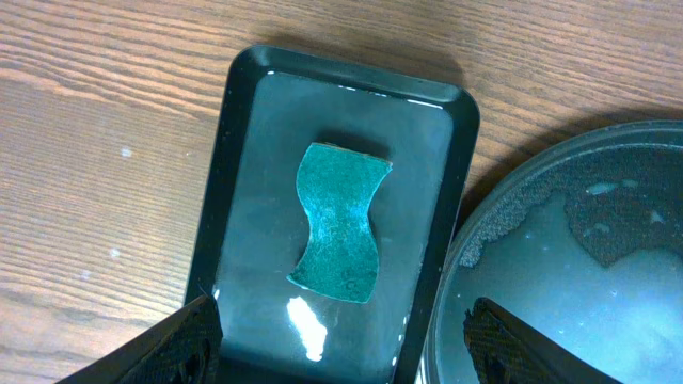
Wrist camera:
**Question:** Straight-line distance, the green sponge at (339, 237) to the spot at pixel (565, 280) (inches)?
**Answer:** 7.6 in

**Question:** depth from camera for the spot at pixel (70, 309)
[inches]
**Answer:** 12.3 in

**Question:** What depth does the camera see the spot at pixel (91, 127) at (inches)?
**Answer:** 11.9 in

